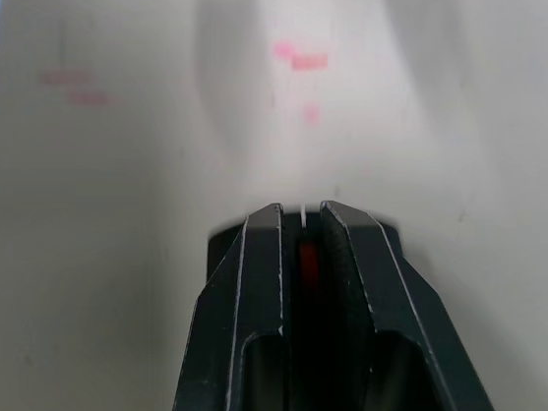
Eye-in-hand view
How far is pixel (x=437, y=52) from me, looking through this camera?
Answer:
14.1 cm
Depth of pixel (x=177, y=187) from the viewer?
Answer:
12.5 cm
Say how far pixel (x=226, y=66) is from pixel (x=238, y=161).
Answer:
3.8 cm
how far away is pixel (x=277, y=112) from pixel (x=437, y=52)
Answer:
6.4 cm
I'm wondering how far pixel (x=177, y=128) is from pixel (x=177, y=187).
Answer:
2.2 cm
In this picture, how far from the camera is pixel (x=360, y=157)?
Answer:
12.8 cm
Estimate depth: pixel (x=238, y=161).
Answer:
12.8 cm
